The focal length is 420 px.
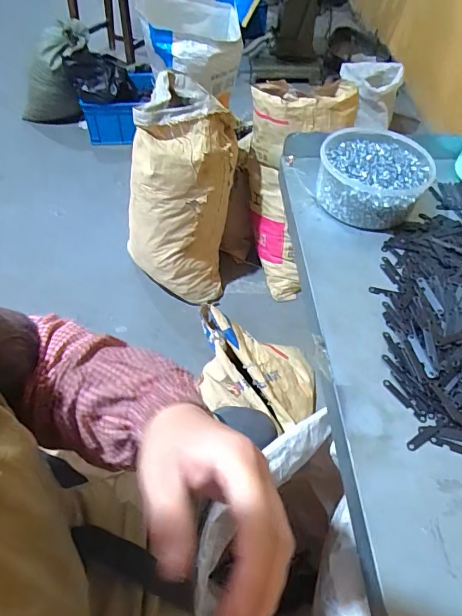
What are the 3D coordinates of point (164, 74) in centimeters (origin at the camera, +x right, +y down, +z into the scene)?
(-19.7, -69.2, 125.1)

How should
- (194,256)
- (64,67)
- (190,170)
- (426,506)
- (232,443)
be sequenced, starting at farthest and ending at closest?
(64,67) → (194,256) → (190,170) → (426,506) → (232,443)

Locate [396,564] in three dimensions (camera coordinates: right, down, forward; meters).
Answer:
(0.129, 0.200, 0.329)

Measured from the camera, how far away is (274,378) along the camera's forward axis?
3.960 ft

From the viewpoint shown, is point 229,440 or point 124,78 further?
point 124,78

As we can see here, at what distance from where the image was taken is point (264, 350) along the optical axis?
4.056 ft

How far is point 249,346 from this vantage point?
3.983 ft

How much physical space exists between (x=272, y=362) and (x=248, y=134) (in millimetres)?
839

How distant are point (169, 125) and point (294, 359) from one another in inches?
30.63

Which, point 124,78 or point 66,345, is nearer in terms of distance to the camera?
point 66,345

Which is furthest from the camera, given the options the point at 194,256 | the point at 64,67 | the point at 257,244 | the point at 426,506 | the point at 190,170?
the point at 64,67

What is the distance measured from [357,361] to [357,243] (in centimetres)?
18.9

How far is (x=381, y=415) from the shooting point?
40.3cm

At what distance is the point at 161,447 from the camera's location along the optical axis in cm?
25.4

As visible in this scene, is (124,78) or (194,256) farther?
(124,78)

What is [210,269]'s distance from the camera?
4.790 ft

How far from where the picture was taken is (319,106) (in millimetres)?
1203

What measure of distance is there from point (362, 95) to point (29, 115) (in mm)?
1613

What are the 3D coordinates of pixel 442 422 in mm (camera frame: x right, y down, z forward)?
(200, 109, 400)

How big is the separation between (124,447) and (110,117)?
1895 millimetres

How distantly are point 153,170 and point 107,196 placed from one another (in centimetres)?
76.0

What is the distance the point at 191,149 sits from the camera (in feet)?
3.889

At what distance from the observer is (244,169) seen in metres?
1.498
